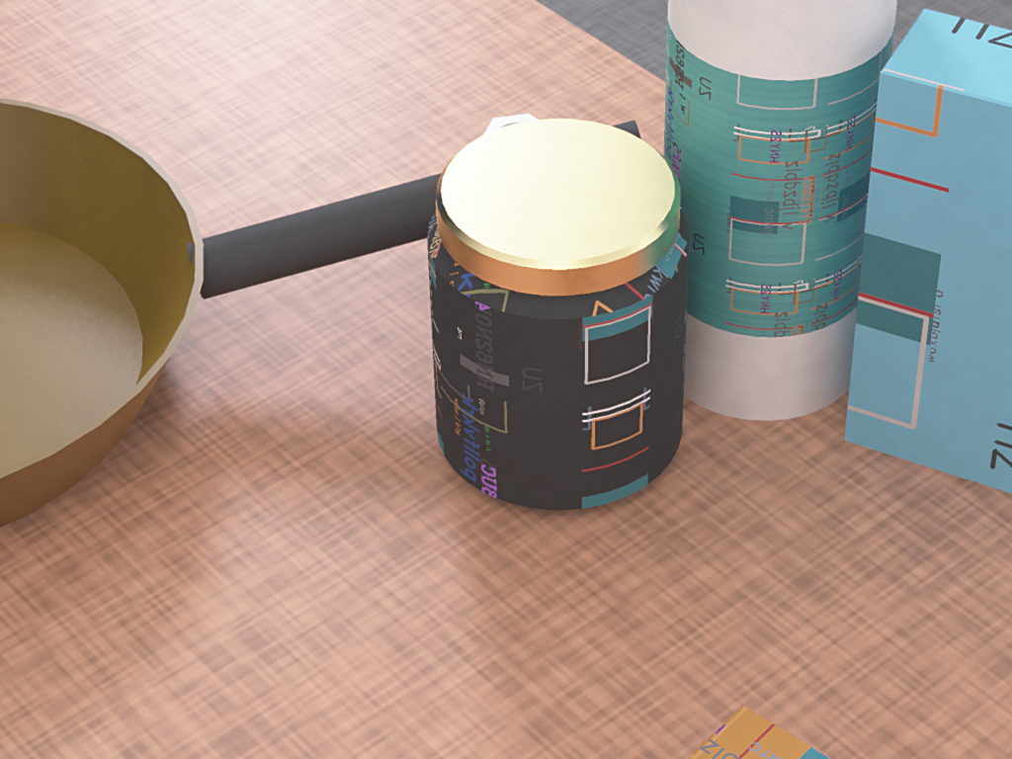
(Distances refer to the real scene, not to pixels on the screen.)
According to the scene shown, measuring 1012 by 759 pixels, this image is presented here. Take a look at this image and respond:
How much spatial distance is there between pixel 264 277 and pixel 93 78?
20.4 centimetres

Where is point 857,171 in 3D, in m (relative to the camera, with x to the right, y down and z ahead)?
(0.119, -0.071, 0.858)

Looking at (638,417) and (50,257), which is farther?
(50,257)

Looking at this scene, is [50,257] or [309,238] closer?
[309,238]

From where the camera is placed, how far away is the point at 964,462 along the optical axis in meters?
0.890

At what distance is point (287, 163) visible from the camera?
3.421 feet

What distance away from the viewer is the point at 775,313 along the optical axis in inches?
34.89

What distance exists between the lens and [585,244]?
0.818m

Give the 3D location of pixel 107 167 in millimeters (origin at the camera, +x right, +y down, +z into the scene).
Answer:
(-156, -83, 984)

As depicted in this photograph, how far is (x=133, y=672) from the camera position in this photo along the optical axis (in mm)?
834

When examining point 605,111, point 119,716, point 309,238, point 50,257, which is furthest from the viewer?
point 605,111

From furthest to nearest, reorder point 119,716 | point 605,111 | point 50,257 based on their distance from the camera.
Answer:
1. point 605,111
2. point 50,257
3. point 119,716

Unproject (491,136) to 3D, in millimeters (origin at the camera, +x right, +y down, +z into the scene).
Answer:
(-5, -83, 863)

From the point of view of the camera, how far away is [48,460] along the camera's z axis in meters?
0.850

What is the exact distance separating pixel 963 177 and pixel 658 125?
26.1 cm

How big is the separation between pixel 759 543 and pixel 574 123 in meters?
0.158

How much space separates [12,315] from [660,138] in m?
0.278

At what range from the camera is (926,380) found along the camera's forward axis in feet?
2.869

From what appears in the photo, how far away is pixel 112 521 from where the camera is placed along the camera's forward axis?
0.887 meters

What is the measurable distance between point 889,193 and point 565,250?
11.0cm

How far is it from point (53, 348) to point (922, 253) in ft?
1.082

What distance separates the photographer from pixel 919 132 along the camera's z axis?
0.811m

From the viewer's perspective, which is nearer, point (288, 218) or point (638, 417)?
point (638, 417)
